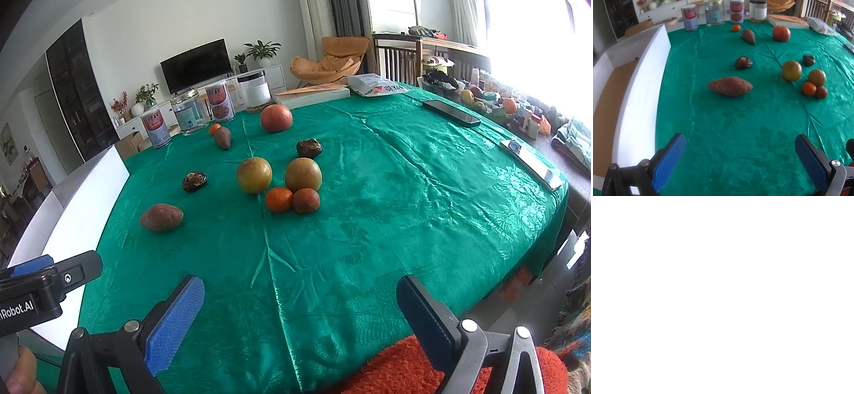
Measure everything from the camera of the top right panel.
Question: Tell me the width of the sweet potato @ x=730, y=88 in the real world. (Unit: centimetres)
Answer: 4 cm

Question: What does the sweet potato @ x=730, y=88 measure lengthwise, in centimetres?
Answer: 9 cm

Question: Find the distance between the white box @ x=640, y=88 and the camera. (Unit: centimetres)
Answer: 20 cm

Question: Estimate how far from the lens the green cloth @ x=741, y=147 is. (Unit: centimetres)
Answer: 21 cm

